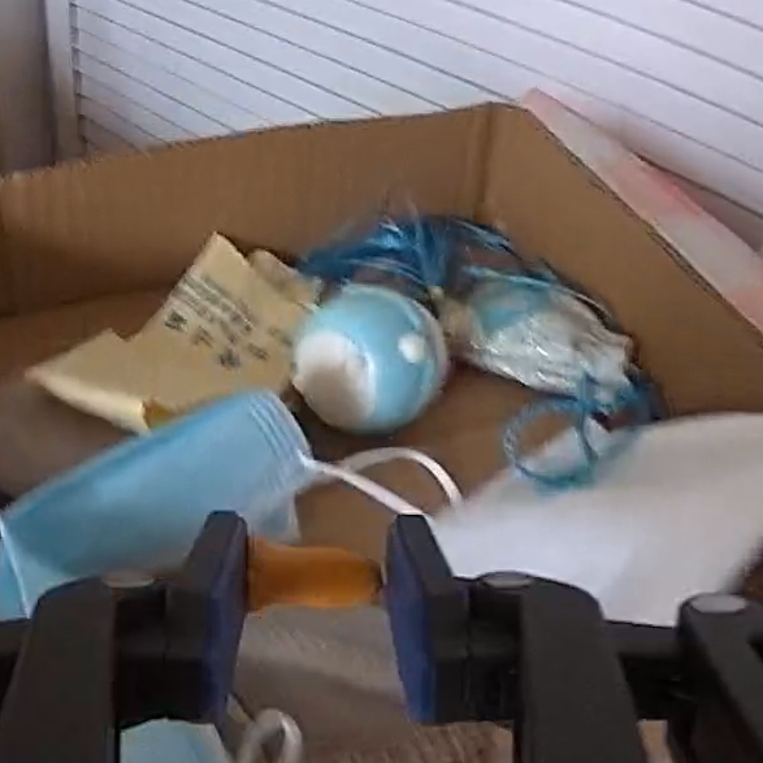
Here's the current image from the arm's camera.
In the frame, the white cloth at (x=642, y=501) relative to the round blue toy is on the right.
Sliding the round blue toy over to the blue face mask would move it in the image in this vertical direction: down.
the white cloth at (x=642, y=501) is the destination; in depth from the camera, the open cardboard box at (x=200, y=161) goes closer
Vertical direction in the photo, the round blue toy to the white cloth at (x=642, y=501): down.
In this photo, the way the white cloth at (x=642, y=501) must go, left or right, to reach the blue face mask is left.
